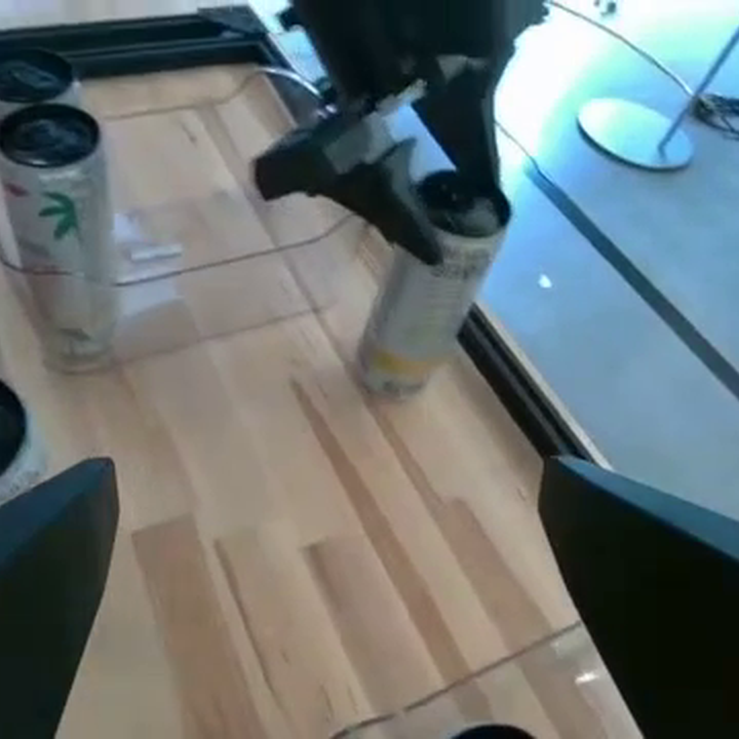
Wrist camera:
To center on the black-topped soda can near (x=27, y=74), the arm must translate left.
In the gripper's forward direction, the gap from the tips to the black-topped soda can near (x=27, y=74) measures 0.31 m.
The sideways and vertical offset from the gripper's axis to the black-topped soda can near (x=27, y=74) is 0.15 m to the left and 0.08 m up.
